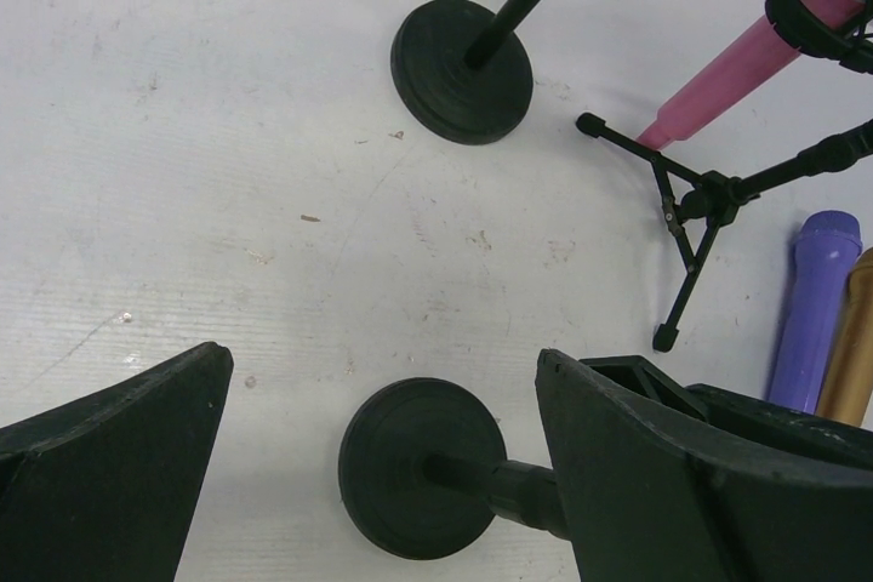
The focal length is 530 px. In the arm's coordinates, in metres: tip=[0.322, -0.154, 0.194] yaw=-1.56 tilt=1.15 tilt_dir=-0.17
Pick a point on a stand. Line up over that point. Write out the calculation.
Stand: at (460, 61)
Spot straight below the gripper: (281, 390)
Gap right in the picture ≈ 0.111 m
Gap up in the picture ≈ 0.239 m
Picture right, in the arm's axes = (cos(yaw), sin(yaw)) = (cos(-1.56), sin(-1.56)) = (0.011, -1.000)
Picture up, in the arm's axes = (-sin(yaw), cos(yaw)) = (1.000, 0.011)
Move = gap right * picture right + gap up * picture up = 0.111 * (0.011, -1.000) + 0.239 * (1.000, 0.011) = (0.240, -0.108) m
New position = tip + move = (0.322, -0.154) + (0.240, -0.108) = (0.562, -0.262) m
Length of the move = sqrt(0.240^2 + (-0.108)^2) = 0.263 m
Lined up before the move (within 0.02 m)? 0.263 >= 0.02, so no
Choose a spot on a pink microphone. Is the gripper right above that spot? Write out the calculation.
Pink microphone: at (753, 60)
Spot straight below the gripper: (281, 390)
Gap right in the picture ≈ 0.253 m
Gap up in the picture ≈ 0.199 m
Picture right, in the arm's axes = (cos(yaw), sin(yaw)) = (cos(-1.56), sin(-1.56)) = (0.011, -1.000)
Picture up, in the arm's axes = (-sin(yaw), cos(yaw)) = (1.000, 0.011)
Move = gap right * picture right + gap up * picture up = 0.253 * (0.011, -1.000) + 0.199 * (1.000, 0.011) = (0.202, -0.251) m
New position = tip + move = (0.322, -0.154) + (0.202, -0.251) = (0.524, -0.405) m
Length of the move = sqrt(0.202^2 + (-0.251)^2) = 0.322 m
Lined up (within 0.02 m)? 0.322 >= 0.02, so no
